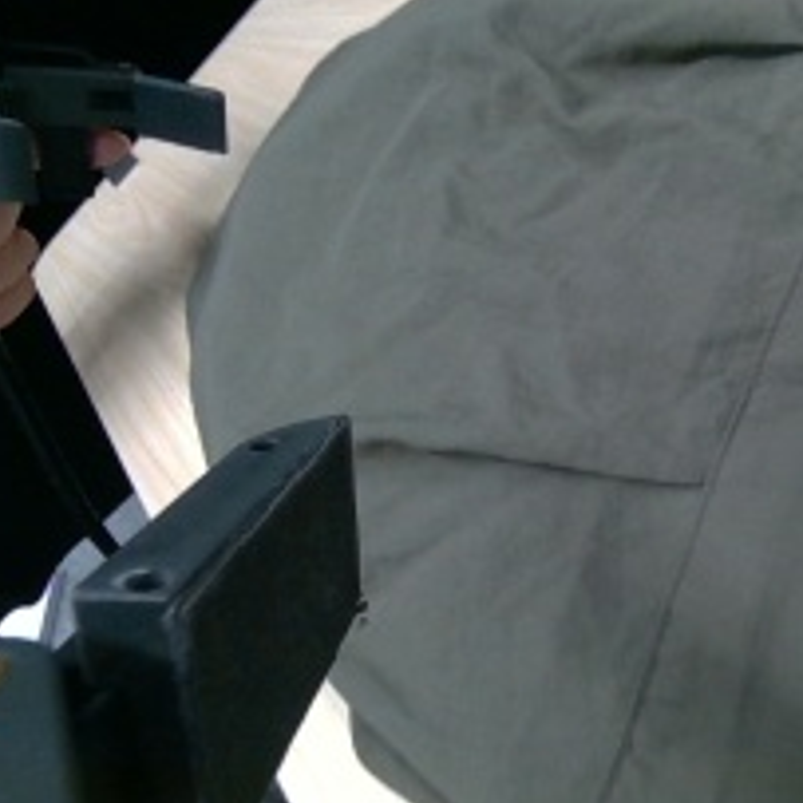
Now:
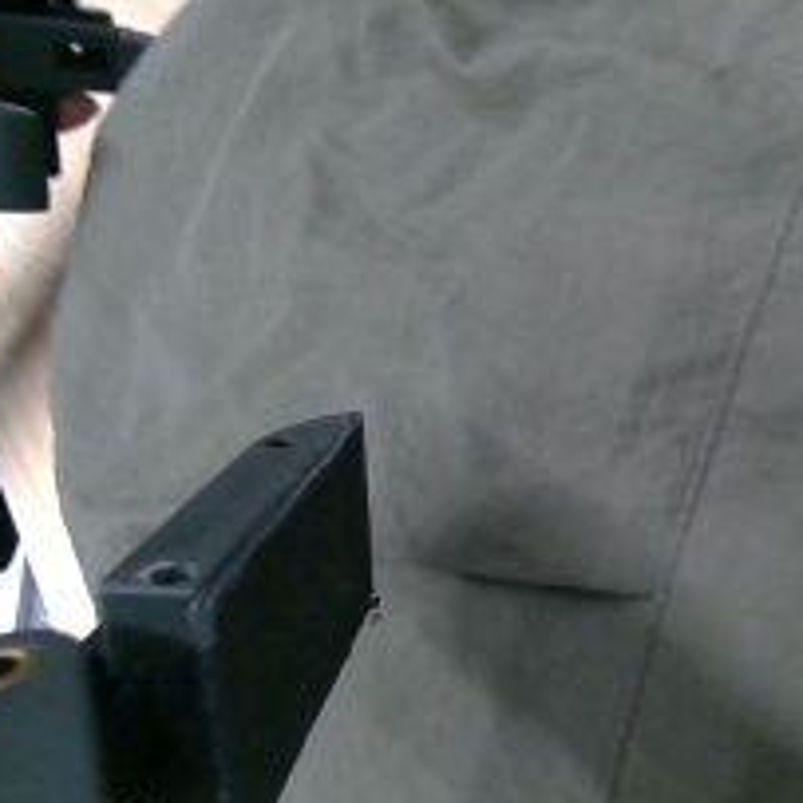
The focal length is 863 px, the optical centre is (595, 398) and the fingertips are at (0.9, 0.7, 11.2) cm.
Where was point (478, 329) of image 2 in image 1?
[580, 305]
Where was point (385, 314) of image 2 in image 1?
[507, 294]
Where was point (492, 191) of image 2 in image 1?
[590, 212]
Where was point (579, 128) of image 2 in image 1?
[660, 170]
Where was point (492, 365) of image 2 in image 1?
[591, 330]
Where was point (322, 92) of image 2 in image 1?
[457, 136]
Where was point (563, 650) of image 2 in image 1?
[634, 522]
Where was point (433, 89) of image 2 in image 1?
[545, 136]
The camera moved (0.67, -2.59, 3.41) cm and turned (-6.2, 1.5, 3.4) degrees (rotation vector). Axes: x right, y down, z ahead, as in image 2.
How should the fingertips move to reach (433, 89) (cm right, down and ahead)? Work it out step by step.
In image 1: (545, 136)
Lens distortion: small
Without the rotation = (545, 136) rotated by (6.2, -1.5, -3.4) degrees = (501, 34)
Parallax in x = 501 - 433 = 68 px
Pixels from centre = 501 - 595 = -94 px
Depth = (focal length * move right - pixels from centre * move ahead) / parallax = (863 * 0.67 - (-94) * 3.41) / 68 = (578.21 - (-320.54)) / 68 = 898.75 / 68 = 13.2 cm
Right of the camera = (x - centre x) * depth / focal length = (433 - 595) * 13.2 / 863 = -2.5 cm
Down from the camera = (y - centre y) * depth / focal length = (89 - 398) * 13.2 / 863 = -4.7 cm
From the fingertips = (right, down, depth) - fingertips = (-2.5, -4.7, 13.2) - (0.9, 0.7, 11.2) = (-3.4, -5.4, 2.0) cm
Is that point where the fingertips would close? no
